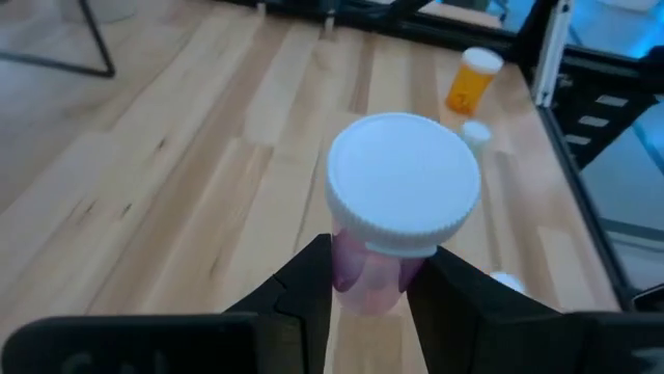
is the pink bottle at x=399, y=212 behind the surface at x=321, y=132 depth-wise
Nope.
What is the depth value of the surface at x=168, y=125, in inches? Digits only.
13.3
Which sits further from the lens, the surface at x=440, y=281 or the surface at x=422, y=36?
surface at x=422, y=36
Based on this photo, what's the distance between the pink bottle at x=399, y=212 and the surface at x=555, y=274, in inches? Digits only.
12.0
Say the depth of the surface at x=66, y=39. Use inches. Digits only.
15.9
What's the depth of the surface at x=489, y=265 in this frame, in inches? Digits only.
11.2
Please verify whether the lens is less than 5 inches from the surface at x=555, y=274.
Nope.
